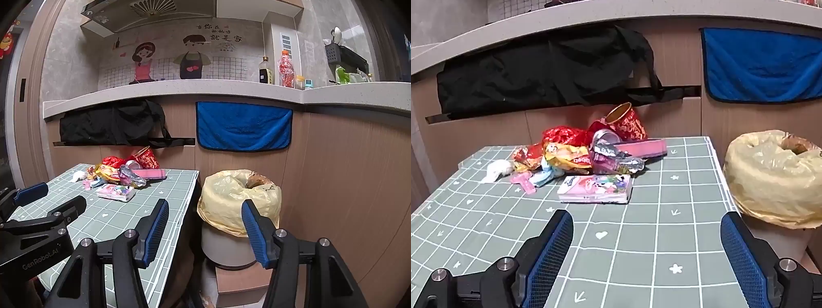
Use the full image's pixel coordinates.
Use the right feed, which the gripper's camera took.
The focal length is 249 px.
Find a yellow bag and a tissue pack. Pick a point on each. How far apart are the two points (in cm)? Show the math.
Yellow bag: at (779, 177), depth: about 38.7 cm
Tissue pack: at (597, 189), depth: about 36.7 cm
Gap across the image: about 30.5 cm
Depth gap = 38.7 - 36.7 = 2.0 cm
Straight-line distance = sqrt(gap across the image^2 + depth gap^2) = sqrt(30.5^2 + 2.0^2) = 30.6 cm
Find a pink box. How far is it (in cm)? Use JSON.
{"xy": [645, 149], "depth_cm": 46.4}
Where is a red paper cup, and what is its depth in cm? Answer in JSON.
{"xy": [627, 123], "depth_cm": 49.8}
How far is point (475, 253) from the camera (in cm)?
26.3
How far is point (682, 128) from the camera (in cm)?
58.7
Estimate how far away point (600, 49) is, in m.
0.509
